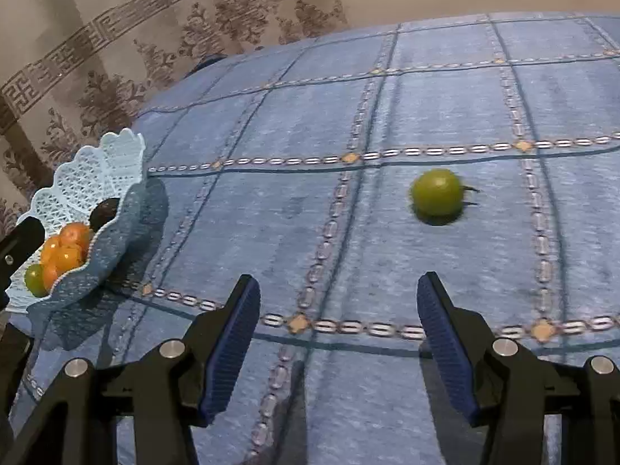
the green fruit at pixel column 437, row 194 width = 3 cm
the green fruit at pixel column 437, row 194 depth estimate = 19 cm
